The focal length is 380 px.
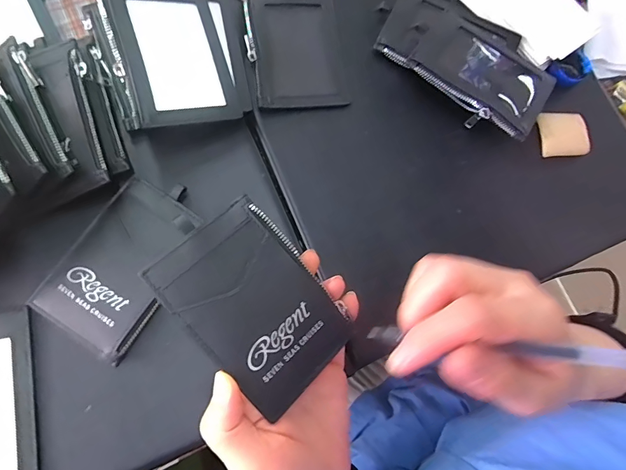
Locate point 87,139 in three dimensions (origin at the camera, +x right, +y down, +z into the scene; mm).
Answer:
(-149, -63, 253)

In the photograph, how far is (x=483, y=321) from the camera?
0.170m

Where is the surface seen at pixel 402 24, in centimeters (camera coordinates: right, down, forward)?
(7.4, -17.3, 31.6)

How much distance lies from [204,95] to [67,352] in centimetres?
19.8

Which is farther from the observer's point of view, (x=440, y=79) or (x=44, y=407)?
(x=440, y=79)

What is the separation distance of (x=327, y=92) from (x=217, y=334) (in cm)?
20.9

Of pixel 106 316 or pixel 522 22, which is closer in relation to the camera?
pixel 106 316

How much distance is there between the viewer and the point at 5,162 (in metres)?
0.236

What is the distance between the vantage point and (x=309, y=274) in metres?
0.233

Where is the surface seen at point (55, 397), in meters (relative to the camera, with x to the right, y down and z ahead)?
(-0.164, 0.103, 0.244)

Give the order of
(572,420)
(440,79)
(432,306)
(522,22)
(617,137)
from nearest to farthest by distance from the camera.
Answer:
(432,306)
(572,420)
(440,79)
(617,137)
(522,22)

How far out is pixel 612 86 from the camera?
1.208 ft

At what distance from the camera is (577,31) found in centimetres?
33.9

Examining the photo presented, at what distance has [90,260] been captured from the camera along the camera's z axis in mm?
256

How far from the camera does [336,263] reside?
28.9 cm

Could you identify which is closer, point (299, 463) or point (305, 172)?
point (299, 463)

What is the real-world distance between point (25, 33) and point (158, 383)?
11.68 inches

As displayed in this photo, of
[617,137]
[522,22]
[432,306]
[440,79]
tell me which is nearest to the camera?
[432,306]

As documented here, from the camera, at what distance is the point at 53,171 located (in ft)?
0.789

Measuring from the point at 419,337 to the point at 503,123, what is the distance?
20.2 centimetres

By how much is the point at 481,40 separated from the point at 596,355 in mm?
257

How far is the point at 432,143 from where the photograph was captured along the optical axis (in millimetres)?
311

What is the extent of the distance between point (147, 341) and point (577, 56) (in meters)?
0.410
